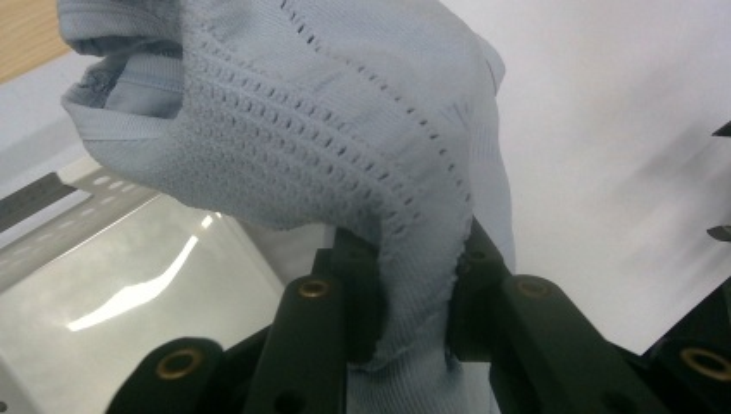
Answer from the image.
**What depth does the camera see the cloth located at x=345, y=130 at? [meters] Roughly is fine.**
0.08

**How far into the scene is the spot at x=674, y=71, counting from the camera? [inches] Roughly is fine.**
15

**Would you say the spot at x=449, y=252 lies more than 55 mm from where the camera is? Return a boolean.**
True

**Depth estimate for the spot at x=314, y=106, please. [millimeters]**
77

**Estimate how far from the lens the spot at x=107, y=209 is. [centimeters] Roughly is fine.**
26

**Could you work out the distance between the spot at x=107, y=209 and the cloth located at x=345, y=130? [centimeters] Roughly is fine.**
26

